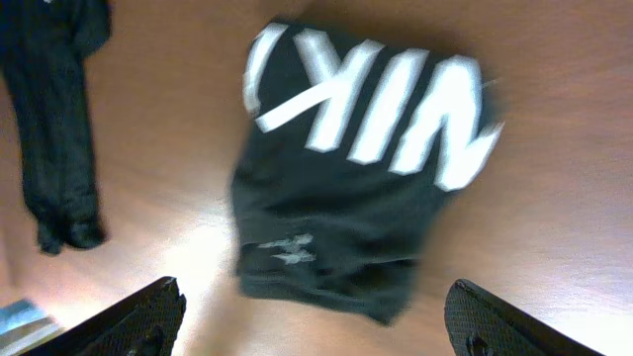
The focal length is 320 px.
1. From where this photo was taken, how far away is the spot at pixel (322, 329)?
13.7 inches
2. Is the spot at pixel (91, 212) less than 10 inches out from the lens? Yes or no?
no
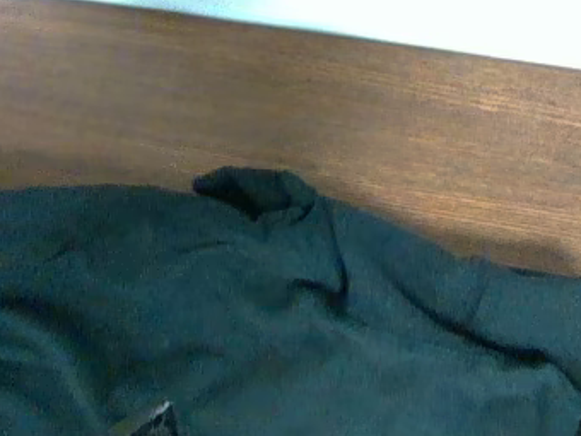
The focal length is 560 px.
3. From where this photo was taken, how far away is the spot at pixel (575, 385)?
8.9 inches
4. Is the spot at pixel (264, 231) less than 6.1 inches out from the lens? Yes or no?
no
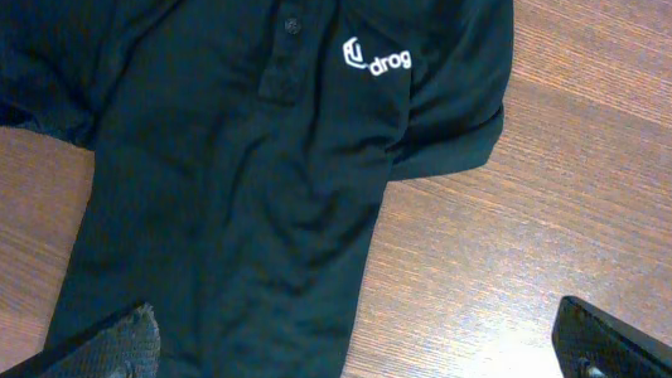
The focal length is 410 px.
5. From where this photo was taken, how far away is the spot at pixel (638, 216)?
12.0 inches
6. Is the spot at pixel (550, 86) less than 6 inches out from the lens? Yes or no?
no
